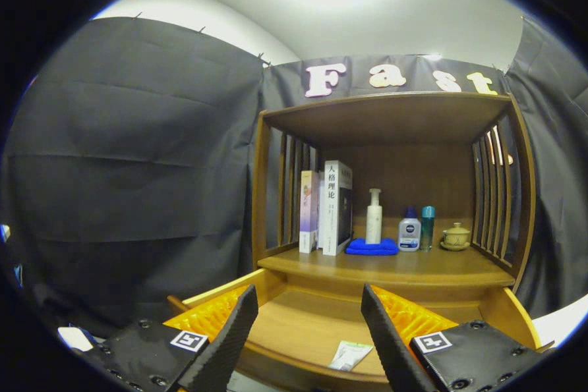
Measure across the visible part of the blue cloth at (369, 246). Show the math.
Actual size ≈ 13.0 cm
Opposite edges: (347, 246), (397, 246)
Size in the image = 397 - 347 = 50 px
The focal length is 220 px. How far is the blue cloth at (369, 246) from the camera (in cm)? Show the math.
Distance from the camera = focal length × actual size / size in the image = 220 × 13.0 / 50 = 57.2 cm
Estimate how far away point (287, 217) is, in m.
0.596
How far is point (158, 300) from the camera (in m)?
0.648
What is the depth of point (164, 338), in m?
0.054
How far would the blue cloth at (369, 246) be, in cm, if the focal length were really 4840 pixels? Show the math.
Distance from the camera = focal length × actual size / size in the image = 4840 × 13.0 / 50 = 1258.4 cm
